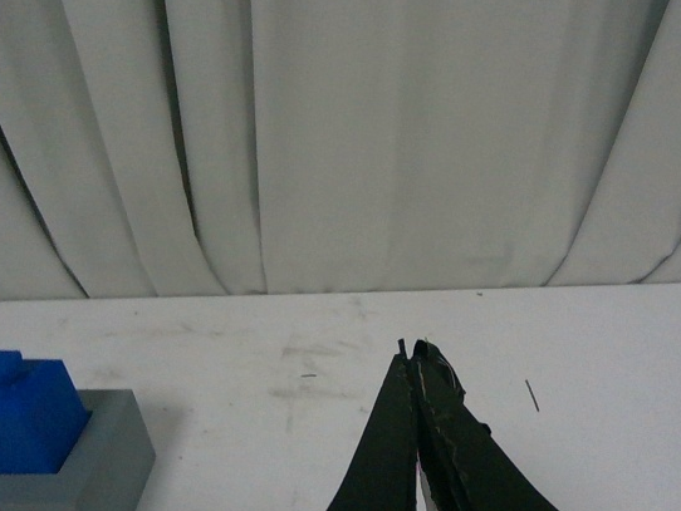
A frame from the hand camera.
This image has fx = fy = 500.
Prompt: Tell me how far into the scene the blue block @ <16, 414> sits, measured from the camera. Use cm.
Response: 28.1

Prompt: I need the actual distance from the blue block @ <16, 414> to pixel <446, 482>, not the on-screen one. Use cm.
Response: 29.2

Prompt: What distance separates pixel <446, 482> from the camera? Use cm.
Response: 7.2

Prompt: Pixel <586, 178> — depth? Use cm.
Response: 49.3

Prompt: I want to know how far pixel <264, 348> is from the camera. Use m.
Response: 0.522

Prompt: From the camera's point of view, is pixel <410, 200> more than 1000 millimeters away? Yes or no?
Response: No.

